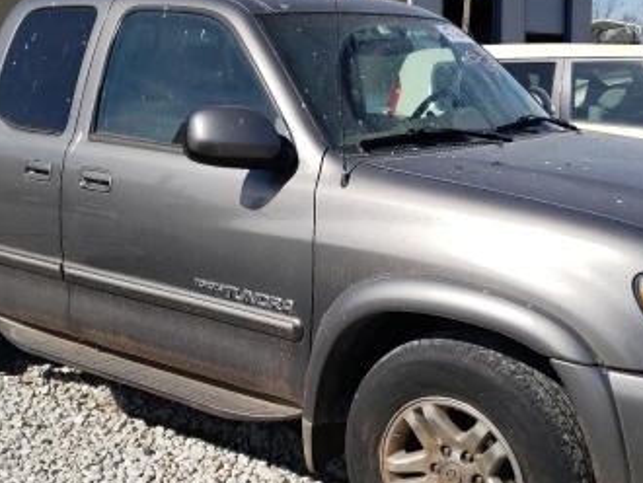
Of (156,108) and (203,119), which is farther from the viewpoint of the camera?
(156,108)

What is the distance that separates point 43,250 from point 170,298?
2.61 feet

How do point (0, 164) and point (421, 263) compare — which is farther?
point (0, 164)

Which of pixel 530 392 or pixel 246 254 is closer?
pixel 530 392

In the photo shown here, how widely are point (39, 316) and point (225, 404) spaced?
3.78 ft

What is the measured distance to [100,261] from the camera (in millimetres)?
3939

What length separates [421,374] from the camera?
2984 millimetres

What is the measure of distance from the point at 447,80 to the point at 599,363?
1712mm

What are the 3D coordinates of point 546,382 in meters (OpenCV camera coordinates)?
(0.65, 0.41, 2.80)

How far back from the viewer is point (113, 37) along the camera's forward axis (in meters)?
4.08

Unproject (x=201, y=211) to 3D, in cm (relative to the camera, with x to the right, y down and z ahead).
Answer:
(-43, -11, 355)

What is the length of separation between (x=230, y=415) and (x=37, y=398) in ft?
5.91

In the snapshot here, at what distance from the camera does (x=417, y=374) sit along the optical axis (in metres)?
2.99

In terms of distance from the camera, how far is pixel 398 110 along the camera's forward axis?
3.66 m

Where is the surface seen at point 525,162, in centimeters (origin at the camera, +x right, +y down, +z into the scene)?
(70, -27, 335)

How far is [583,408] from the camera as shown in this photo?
8.82 feet

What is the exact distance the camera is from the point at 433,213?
2.99m

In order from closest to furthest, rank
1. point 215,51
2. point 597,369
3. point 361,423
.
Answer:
point 597,369 < point 361,423 < point 215,51

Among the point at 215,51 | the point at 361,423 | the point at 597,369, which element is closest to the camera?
the point at 597,369

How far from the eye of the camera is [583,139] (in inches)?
155

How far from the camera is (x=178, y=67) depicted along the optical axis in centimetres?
388

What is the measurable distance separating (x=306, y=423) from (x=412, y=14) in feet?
6.40

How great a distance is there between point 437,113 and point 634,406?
5.06ft
